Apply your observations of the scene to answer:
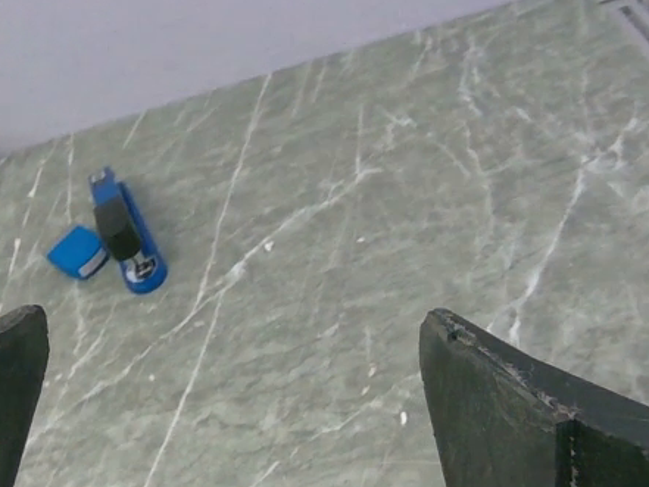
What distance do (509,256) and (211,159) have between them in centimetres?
30.2

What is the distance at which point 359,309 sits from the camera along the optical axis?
46.6cm

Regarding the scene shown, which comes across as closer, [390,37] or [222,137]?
[222,137]

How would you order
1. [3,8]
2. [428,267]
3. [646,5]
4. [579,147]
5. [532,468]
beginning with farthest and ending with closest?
[646,5], [3,8], [579,147], [428,267], [532,468]

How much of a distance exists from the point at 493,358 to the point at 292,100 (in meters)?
0.571

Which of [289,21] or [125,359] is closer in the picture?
[125,359]

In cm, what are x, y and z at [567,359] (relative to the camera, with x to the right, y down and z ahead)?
(14.6, 7.1, 40.6)

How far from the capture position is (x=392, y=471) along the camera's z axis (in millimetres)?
384

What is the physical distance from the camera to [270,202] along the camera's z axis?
56.1cm

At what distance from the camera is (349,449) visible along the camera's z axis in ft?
1.307

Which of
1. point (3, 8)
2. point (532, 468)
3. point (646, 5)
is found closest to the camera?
point (532, 468)

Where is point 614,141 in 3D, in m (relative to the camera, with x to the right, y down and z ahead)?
(0.220, -0.078, 0.513)

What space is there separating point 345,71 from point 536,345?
14.29 inches

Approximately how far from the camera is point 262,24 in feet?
2.163

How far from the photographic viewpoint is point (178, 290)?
1.700 ft

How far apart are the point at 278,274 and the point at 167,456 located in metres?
0.161

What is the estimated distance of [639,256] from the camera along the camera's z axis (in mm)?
442

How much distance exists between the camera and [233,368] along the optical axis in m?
0.456

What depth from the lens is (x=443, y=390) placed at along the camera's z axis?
0.133 meters

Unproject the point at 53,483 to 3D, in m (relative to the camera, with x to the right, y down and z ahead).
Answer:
(-0.189, 0.167, 0.426)

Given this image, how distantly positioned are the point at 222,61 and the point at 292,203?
22.4 centimetres

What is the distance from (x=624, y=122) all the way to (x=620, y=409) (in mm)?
491

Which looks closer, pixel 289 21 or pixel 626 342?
pixel 626 342
